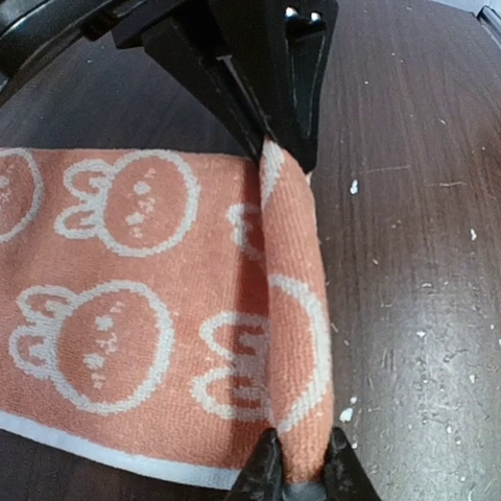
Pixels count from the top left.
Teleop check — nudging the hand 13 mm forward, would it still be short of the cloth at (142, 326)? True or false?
True.

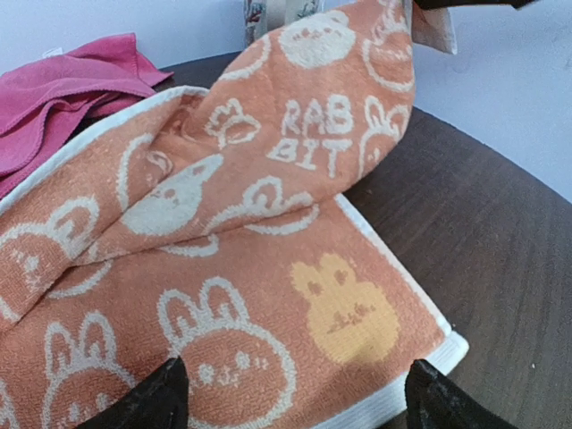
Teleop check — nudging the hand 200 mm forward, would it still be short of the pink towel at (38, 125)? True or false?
False.

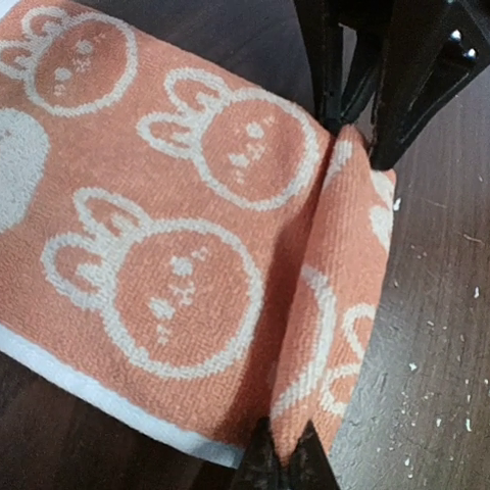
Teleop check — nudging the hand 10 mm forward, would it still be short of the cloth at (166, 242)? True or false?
True.

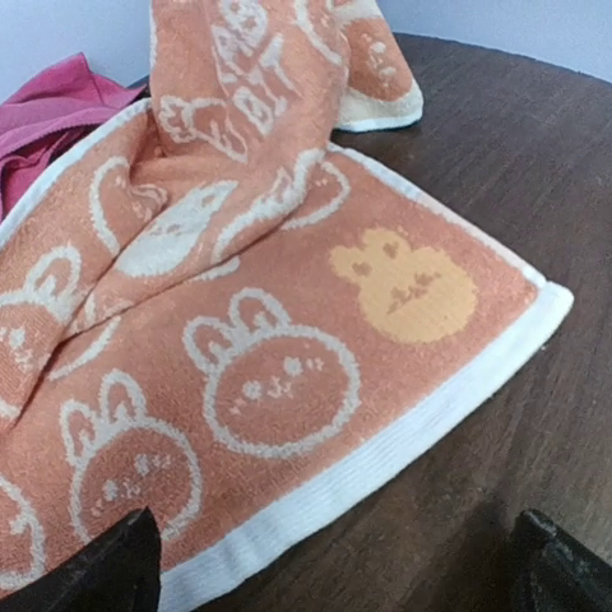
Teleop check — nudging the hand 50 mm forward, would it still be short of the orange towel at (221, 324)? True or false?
True.

